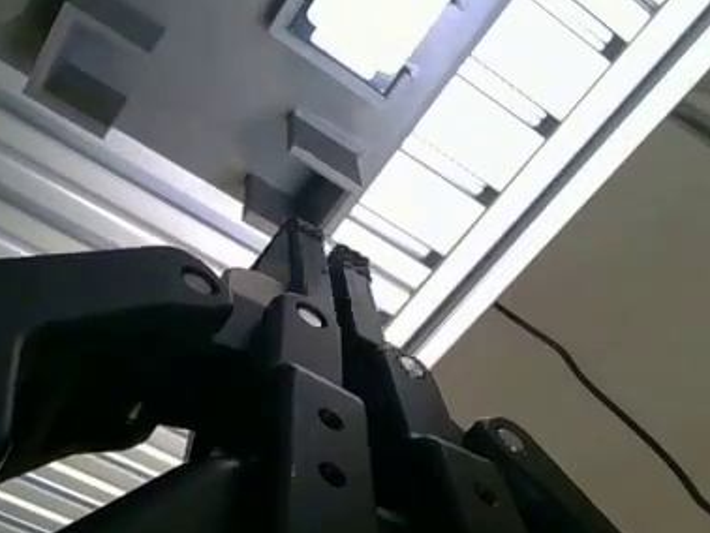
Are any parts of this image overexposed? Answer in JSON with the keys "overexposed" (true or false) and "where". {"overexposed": true, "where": "the bright white areas near the top of the image"}
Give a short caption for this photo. Black robot gripper near a grey panel
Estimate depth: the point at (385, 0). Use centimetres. 28.0
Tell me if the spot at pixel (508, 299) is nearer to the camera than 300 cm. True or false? True
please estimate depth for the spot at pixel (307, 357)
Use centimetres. 10.4
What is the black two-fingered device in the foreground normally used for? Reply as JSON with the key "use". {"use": "gripping and holding objects"}
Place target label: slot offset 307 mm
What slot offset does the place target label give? 307 mm
